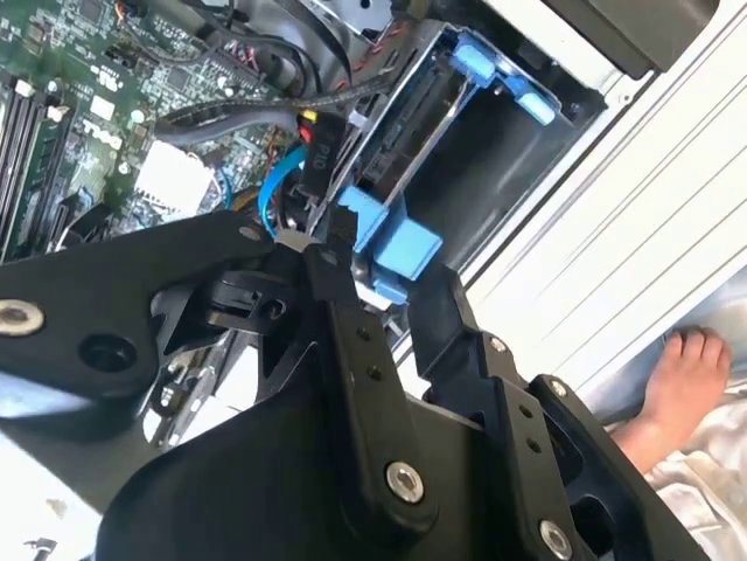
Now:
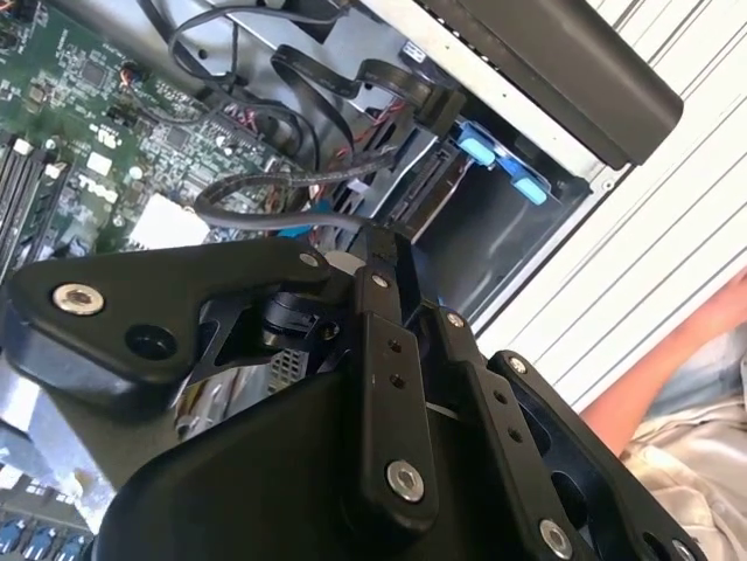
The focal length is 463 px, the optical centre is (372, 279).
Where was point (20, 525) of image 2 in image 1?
hidden
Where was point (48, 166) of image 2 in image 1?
[50, 108]
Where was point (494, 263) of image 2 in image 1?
[500, 200]
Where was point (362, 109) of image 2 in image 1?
[358, 31]
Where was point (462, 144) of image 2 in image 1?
[457, 54]
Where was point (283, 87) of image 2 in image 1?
[286, 22]
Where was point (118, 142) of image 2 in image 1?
[119, 84]
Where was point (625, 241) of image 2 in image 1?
[659, 193]
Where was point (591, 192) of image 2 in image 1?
[606, 107]
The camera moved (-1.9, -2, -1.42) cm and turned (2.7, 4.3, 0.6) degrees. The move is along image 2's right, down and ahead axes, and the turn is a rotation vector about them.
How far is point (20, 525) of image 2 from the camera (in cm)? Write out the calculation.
In image 1: hidden, so can't triangulate
Estimated depth ≈ 31.9 cm
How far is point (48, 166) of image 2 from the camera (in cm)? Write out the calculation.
In image 1: (50, 108)
Lens distortion: small
Without the rotation = (50, 108) rotated by (-2.7, -4.3, -0.6) degrees = (0, 127)
Parallax in x = 0 - 48 = -48 px
Pixels from centre = 0 - 372 = -372 px
Depth = (focal length · move right - pixels from centre · move ahead) / parallax = (463 · (-1.9) - (-372) · (-1.42)) / (-48) = (-879.7 - 528.24) / (-48) = -1407.94 / (-48) = 29.3 cm
